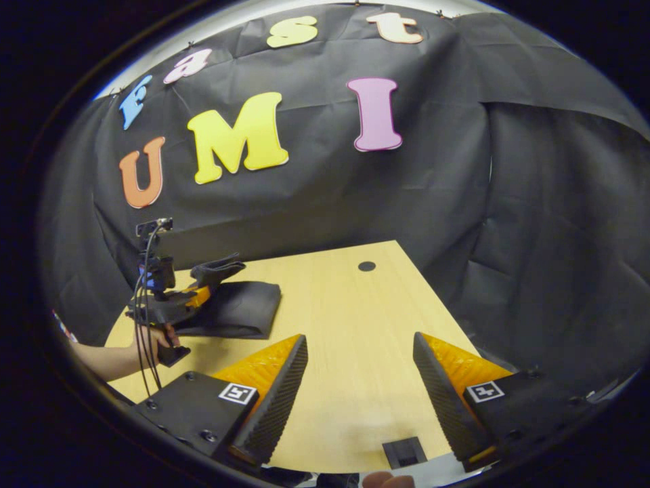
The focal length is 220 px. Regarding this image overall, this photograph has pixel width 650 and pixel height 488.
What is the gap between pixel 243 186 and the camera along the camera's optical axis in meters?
0.686

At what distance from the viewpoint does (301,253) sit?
2.727ft

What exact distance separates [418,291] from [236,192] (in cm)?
67.3

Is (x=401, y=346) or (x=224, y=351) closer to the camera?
(x=401, y=346)

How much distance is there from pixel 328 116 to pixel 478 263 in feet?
3.065

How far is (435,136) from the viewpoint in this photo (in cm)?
61.4

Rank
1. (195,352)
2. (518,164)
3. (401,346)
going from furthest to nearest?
(518,164) → (195,352) → (401,346)

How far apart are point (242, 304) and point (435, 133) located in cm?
87.2

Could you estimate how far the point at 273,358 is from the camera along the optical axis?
0.109 meters

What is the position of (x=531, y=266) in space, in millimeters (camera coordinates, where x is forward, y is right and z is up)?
(552, 797, -96)

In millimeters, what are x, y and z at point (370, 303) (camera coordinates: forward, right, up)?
(506, 108, -166)

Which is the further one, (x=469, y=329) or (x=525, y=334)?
(x=469, y=329)

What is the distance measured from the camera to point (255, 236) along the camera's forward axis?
0.775m

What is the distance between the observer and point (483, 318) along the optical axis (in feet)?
2.627

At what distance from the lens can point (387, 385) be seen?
28.7 centimetres

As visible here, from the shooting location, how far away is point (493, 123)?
1.731ft

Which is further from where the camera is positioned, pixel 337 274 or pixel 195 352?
pixel 337 274

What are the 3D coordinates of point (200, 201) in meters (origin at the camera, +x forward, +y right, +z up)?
(0.704, -0.472, 0.178)

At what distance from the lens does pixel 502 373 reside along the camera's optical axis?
0.062 m

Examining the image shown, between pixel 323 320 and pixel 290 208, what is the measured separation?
17.08 inches

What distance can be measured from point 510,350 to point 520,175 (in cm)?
92.9

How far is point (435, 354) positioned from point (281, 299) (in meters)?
0.524

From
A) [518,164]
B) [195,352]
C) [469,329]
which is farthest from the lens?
[469,329]
